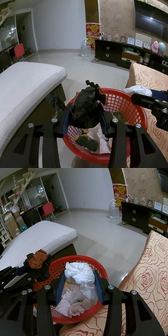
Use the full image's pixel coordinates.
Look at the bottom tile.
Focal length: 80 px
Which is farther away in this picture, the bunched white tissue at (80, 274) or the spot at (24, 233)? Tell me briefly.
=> The spot at (24, 233) is the farther one.
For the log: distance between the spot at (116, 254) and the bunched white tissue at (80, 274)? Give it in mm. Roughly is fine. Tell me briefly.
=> ~825 millimetres
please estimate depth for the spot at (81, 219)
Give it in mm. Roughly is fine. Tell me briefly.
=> It's roughly 1861 millimetres from the lens.
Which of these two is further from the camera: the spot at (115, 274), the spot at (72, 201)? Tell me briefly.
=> I think the spot at (72, 201).
